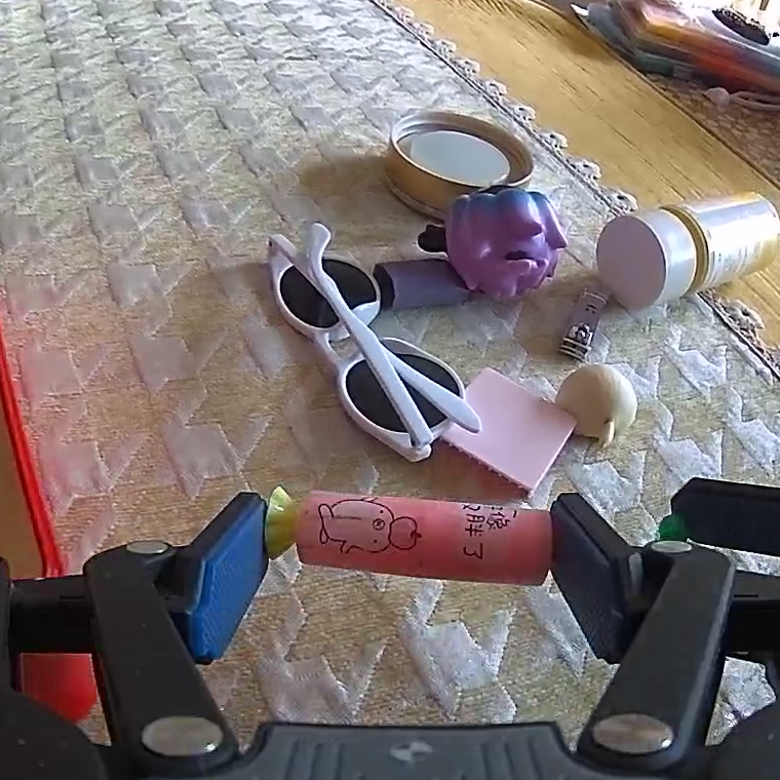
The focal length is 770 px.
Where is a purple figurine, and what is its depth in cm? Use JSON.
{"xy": [505, 237], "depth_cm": 30.9}
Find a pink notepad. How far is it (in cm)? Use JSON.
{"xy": [521, 436], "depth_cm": 26.7}
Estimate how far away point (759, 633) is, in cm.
8.7
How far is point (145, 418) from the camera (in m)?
0.25
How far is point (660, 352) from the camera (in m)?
0.33
